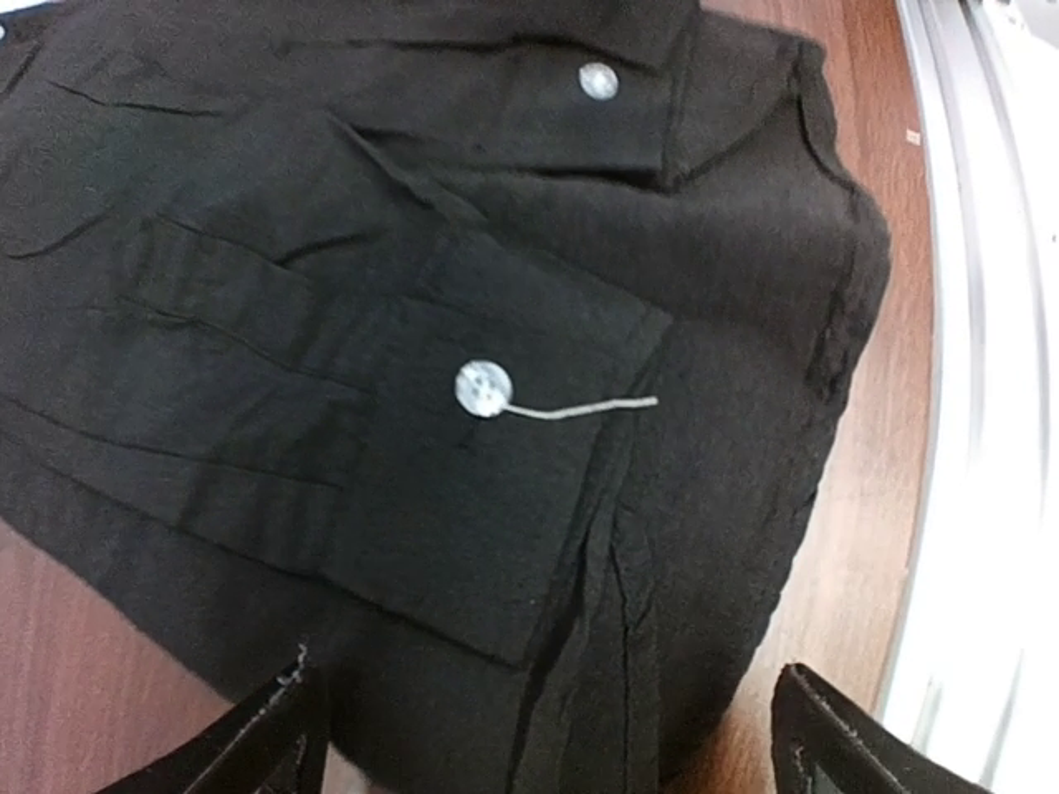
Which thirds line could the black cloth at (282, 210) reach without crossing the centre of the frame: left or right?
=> left
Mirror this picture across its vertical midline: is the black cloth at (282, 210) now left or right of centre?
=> right
